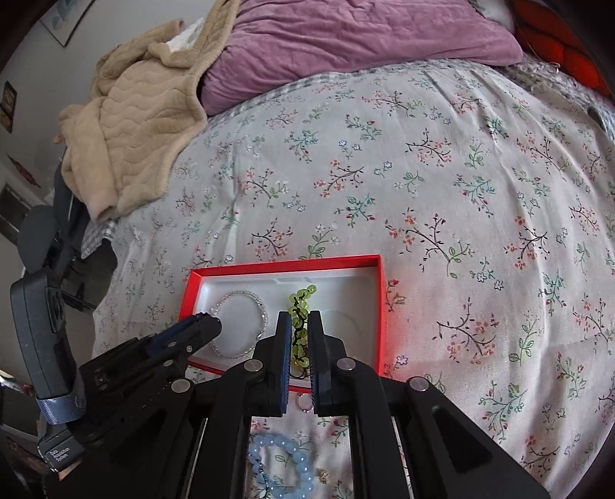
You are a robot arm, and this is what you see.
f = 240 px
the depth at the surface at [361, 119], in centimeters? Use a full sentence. The surface at [361, 119] lies at roughly 25.9 centimeters from the camera.
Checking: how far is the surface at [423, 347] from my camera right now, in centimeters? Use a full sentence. From the viewpoint of this photo, the surface at [423, 347] is 15.7 centimeters away.
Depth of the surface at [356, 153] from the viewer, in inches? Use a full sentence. Looking through the camera, the surface at [356, 153] is about 10.2 inches away.
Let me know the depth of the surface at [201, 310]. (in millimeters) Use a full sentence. The z-distance from the camera to the surface at [201, 310] is 218 millimeters.
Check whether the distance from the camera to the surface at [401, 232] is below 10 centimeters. no
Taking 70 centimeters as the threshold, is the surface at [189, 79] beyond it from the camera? no
